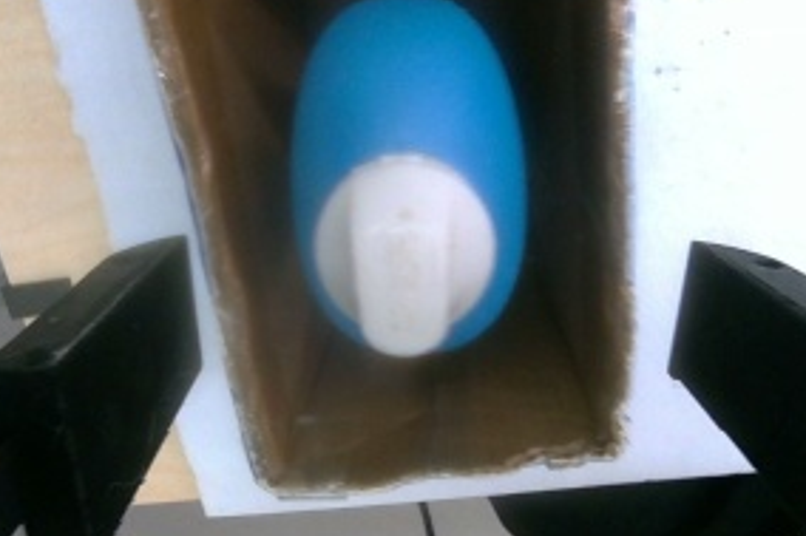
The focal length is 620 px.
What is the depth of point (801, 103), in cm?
27.5
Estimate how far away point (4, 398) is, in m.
0.067
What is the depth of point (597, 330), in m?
0.152
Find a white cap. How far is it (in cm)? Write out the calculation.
Position in the image: (407, 236)
Edge pixels: (339, 185), (466, 311)
Size in pixels = sqrt((466 - 339)^2 + (311 - 185)^2) = 179 px
Physical size: about 3.2 cm
Depth = focal length * physical size / size in pixels = 620 * 3.2 / 179 = 11.1 cm
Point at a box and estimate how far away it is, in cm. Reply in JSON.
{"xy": [359, 421], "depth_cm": 18.4}
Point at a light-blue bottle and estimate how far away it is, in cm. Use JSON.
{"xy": [407, 151], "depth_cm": 11.6}
